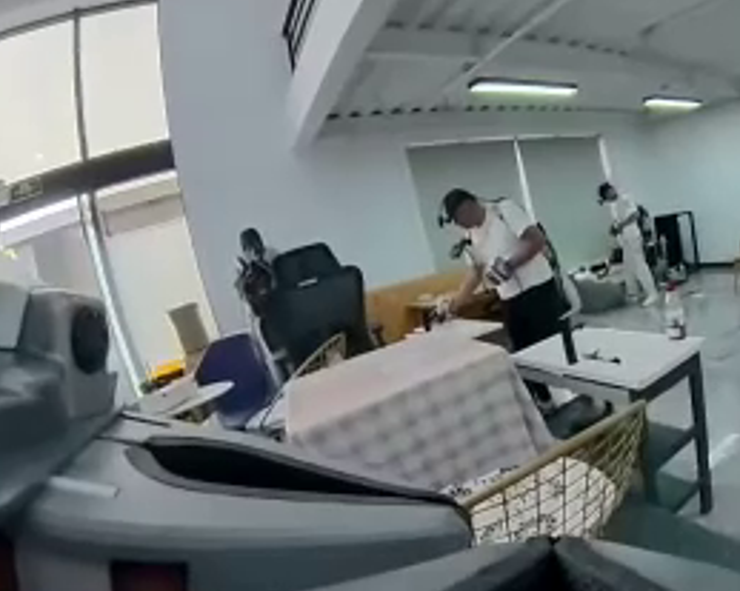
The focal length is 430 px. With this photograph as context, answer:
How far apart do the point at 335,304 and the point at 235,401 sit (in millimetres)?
861

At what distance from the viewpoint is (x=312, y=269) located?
2181mm

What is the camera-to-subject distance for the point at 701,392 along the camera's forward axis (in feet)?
3.846

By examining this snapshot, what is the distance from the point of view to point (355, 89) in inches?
164.96

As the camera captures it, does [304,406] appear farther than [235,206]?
No

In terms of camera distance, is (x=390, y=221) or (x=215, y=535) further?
(x=390, y=221)

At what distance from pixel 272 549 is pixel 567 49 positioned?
14.691ft

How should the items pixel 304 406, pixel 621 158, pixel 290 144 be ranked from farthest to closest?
pixel 621 158
pixel 290 144
pixel 304 406

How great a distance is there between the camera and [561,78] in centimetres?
385.6

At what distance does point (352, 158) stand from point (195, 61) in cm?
192.0

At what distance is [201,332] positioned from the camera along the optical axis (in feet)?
14.057

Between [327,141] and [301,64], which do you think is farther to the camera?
[327,141]

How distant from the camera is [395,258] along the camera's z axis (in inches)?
195.96

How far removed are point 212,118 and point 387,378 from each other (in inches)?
161.99

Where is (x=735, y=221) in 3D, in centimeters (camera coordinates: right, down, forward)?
(503.7, -122.1, 457.1)

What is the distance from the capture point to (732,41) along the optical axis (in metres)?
2.985

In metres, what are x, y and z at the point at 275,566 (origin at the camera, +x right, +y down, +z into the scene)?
(-0.021, 0.049, 0.077)

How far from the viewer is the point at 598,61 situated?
356.5 cm

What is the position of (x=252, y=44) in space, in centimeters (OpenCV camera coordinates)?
(-137.7, -259.5, 453.4)

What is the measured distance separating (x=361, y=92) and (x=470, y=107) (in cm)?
165.0

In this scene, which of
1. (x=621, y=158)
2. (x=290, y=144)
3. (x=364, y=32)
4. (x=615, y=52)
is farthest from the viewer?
(x=621, y=158)

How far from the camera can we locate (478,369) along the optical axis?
45.29 inches

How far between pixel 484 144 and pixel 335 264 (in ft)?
12.979
